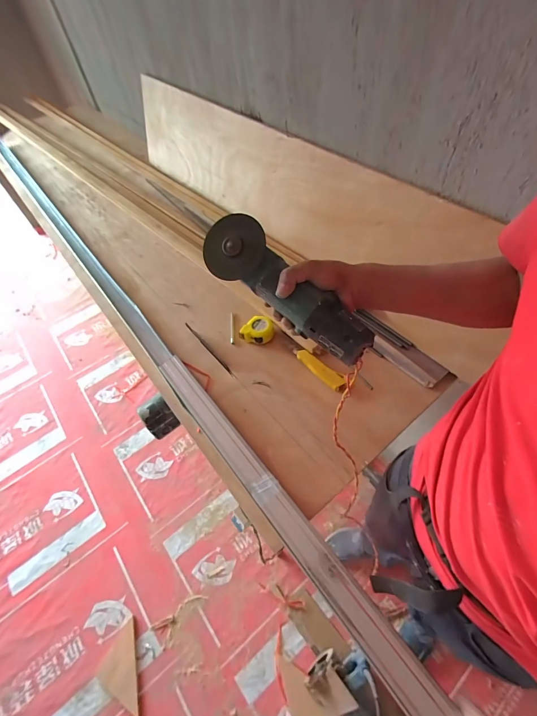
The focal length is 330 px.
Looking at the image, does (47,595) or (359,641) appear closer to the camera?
(359,641)

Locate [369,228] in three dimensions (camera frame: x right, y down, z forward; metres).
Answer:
(0.229, -0.293, 0.742)

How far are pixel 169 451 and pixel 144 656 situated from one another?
2.493 ft

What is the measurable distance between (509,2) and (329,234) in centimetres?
50.4

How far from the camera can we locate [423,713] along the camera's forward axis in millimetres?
435

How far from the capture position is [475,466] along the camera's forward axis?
33.6 cm

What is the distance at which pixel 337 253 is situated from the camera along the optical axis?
0.862 meters

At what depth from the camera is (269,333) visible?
0.817 metres

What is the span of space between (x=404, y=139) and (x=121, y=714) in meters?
1.833

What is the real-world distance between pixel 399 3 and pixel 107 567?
1.840 m

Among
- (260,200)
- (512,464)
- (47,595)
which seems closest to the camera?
(512,464)

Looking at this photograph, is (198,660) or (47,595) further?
(47,595)

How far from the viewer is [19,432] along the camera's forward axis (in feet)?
5.825

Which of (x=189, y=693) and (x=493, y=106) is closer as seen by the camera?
(x=493, y=106)

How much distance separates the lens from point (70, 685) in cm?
115.0

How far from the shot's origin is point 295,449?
0.681 metres

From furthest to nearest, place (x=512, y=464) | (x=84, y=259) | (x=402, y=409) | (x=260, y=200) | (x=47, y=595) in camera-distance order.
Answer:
(x=47, y=595), (x=84, y=259), (x=260, y=200), (x=402, y=409), (x=512, y=464)

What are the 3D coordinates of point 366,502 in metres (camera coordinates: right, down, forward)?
(0.404, 0.595, 1.350)

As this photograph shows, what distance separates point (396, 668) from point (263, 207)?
108.5 centimetres

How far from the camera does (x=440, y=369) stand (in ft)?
2.388

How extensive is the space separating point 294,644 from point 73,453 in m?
1.302

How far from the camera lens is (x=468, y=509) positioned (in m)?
0.337

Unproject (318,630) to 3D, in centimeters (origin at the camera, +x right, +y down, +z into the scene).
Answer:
(18.0, 98.3, 118.1)
